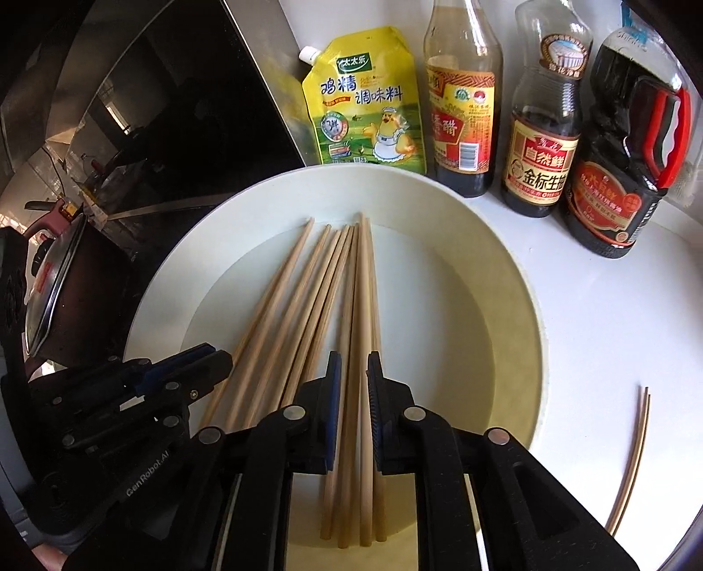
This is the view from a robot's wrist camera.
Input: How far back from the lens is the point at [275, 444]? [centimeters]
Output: 6.3 centimeters
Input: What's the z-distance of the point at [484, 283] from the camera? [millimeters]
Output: 154 millimeters
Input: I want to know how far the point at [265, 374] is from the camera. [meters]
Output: 0.180 meters
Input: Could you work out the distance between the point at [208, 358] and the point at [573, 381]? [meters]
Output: 0.249 meters
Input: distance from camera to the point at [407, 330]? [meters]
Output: 0.176 meters
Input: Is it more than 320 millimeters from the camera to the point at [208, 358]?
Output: nope
